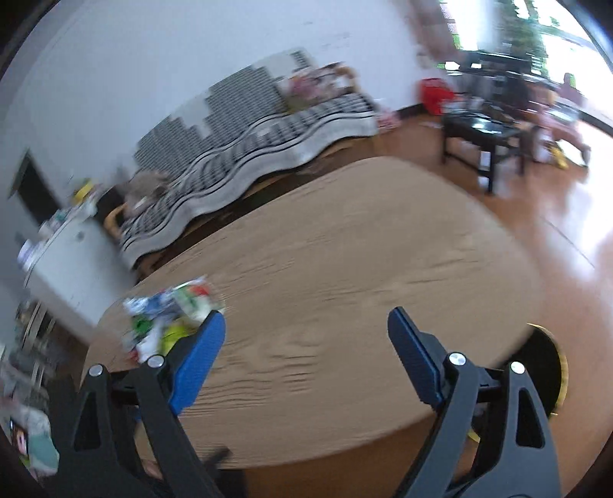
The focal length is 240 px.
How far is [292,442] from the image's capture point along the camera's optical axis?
0.197m

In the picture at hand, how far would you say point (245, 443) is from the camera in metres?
0.209

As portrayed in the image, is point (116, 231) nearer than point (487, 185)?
No

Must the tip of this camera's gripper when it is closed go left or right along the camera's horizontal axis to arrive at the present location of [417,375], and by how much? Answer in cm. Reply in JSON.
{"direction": "right", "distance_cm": 4.1}

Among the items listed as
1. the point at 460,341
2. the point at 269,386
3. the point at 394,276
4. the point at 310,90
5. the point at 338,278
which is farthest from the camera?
the point at 310,90

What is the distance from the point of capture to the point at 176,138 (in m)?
1.360

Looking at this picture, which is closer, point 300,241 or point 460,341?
point 460,341

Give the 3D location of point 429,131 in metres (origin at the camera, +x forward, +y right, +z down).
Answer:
(1.490, 0.956, -0.935)

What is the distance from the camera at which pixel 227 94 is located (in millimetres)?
1300

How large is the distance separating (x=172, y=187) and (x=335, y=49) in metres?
1.616

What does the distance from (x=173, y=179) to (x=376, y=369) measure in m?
1.736

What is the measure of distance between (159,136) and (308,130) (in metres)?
1.166

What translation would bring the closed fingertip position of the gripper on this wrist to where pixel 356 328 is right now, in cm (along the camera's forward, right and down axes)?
(14.3, 5.8, 5.7)

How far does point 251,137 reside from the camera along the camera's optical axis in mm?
1147

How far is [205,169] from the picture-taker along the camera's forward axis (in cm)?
113.2

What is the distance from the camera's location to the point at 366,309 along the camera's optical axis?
284 mm

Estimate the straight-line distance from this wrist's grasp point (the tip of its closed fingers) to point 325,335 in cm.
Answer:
16.9

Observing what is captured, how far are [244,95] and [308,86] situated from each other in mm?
523

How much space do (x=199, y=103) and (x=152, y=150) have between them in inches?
19.55

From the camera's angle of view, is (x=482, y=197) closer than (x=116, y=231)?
Yes

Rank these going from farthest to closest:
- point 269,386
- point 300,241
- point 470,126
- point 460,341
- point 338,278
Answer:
point 470,126, point 300,241, point 338,278, point 269,386, point 460,341

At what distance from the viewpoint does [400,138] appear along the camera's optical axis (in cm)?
157.0

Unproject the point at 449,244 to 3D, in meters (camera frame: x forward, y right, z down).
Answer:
(0.291, 0.201, -0.010)

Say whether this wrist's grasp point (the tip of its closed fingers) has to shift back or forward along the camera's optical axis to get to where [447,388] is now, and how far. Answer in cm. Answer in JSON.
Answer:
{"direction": "back", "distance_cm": 7.0}

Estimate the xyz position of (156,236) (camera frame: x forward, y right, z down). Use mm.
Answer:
(1131, -850, -85)

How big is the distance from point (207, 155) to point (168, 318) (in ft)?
4.394

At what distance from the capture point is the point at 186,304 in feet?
1.137
